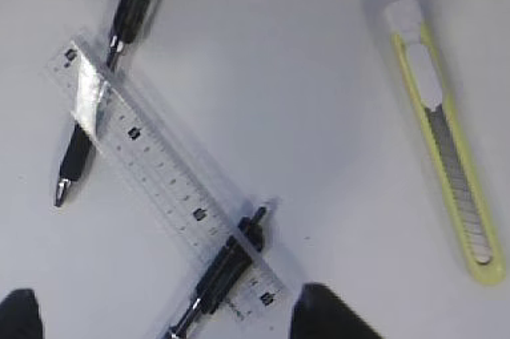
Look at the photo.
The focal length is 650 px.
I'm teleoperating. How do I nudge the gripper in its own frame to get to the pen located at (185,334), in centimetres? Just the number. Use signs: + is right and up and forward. [1, -13, 15]
